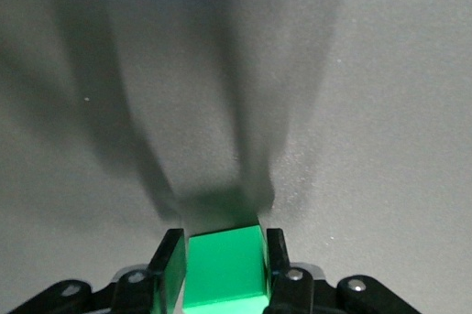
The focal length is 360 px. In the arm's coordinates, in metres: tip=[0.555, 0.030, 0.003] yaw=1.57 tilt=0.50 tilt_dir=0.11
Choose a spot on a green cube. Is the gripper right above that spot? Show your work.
Green cube: at (225, 282)
Spot straight below the gripper: (226, 264)
Offset right in the picture ≈ 0.000 m
Offset up in the picture ≈ 0.016 m, ignoring height (the point only appears below the landing spot because of the viewpoint)
Picture right, in the arm's axes = (cos(yaw), sin(yaw)) = (cos(1.57), sin(1.57)) = (0.001, 1.000)
Picture up, in the arm's axes = (-sin(yaw), cos(yaw)) = (-1.000, 0.001)
Move = offset right · picture right + offset up · picture up = 0.000 · (0.001, 1.000) + 0.016 · (-1.000, 0.001) = (-0.016, 0.000) m
Target = tip + move = (0.555, 0.030) + (-0.016, 0.000) = (0.539, 0.030) m
Distance to move = √((-0.016)² + 0.000²) = 0.016 m
Lined up (within 0.02 m)? 0.016 < 0.02, so yes
